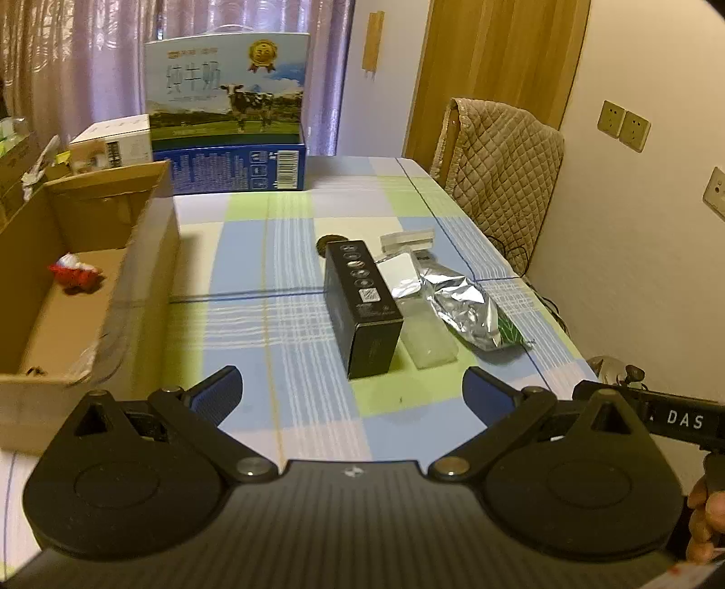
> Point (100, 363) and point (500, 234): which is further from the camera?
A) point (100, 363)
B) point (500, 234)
B
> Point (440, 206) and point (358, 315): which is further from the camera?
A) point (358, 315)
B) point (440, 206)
B
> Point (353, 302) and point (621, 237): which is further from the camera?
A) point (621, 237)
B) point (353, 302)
A
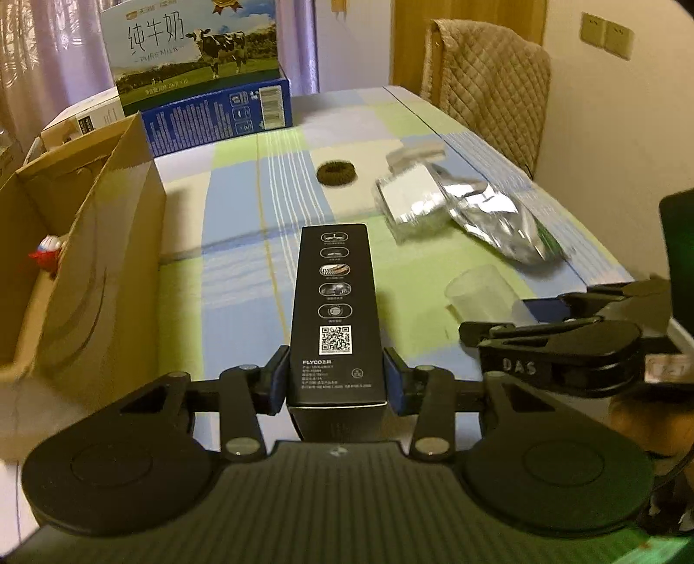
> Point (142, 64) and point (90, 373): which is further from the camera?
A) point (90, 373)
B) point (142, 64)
B
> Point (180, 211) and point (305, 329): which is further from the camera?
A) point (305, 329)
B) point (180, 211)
B
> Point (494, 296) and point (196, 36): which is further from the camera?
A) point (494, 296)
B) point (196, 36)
B
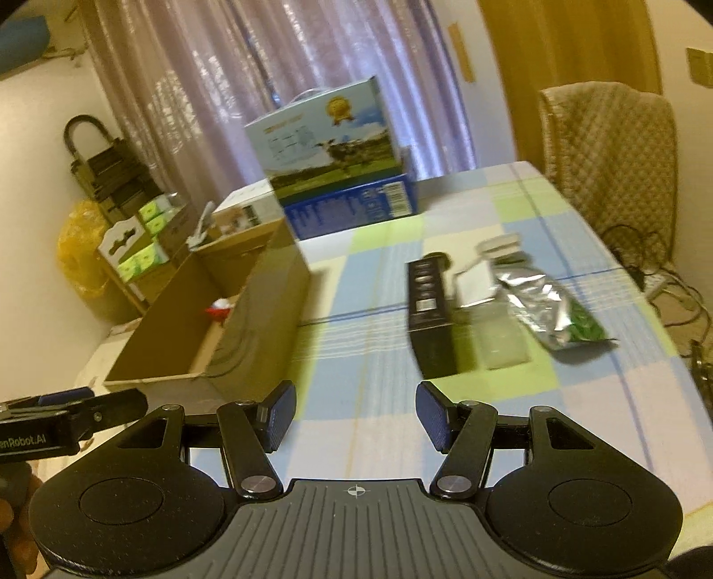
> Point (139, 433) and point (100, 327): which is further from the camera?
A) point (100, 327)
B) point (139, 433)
A
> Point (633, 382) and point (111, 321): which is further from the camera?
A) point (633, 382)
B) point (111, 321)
B
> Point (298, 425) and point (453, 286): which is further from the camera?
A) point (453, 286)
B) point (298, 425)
A
